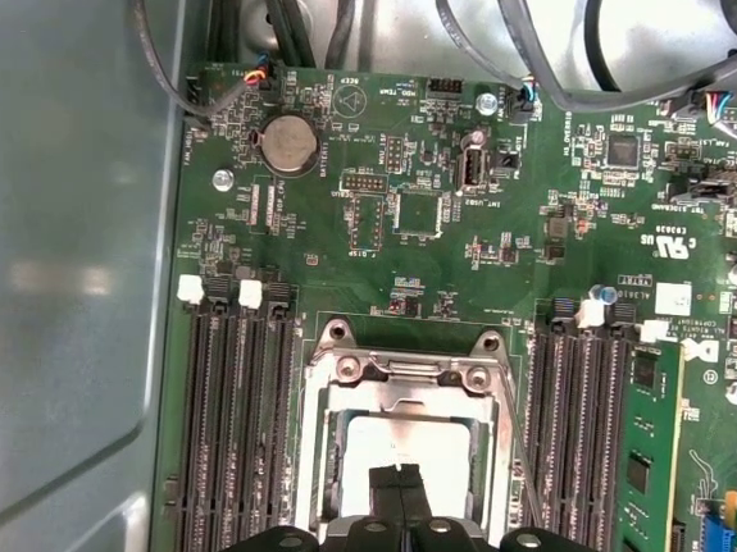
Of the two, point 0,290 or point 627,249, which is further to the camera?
point 627,249

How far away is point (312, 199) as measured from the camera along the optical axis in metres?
0.19

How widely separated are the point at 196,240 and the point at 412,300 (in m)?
0.08

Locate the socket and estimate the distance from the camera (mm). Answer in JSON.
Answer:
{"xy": [401, 409], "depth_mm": 179}

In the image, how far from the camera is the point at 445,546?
3.87 inches

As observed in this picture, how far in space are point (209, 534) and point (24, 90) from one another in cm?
15.5

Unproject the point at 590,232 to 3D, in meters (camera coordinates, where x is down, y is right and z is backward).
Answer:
(-0.016, 0.082, -0.187)

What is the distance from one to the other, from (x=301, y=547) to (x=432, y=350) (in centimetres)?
9.9

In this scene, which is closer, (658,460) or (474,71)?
(658,460)

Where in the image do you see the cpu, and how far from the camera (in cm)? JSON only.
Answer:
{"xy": [382, 447], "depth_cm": 17.7}

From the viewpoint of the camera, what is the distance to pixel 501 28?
0.20 meters

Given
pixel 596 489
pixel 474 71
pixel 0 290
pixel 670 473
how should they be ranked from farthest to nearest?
pixel 474 71 > pixel 596 489 > pixel 670 473 > pixel 0 290

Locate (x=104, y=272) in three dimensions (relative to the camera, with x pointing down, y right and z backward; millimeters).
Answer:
(-1, -76, -145)

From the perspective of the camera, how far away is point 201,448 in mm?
184

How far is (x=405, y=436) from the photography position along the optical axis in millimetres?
177

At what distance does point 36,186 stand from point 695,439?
0.731ft

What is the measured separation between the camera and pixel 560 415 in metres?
0.18

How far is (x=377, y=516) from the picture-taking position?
11.1 cm

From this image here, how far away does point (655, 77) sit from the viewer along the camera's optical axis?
0.20 m
